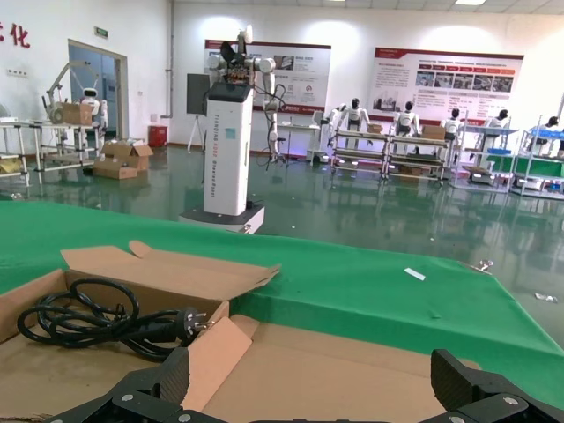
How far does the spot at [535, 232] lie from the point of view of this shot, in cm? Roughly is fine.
The camera is 376 cm from the spot at [535, 232].
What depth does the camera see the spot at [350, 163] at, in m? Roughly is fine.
Estimated at 6.17 m.
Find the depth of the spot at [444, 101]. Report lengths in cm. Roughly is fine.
I'd say 604 cm.
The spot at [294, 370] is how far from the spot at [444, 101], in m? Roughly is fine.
The distance is about 6.67 m.
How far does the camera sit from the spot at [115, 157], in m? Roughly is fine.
I'd estimate 4.86 m.
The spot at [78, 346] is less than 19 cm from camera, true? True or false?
false
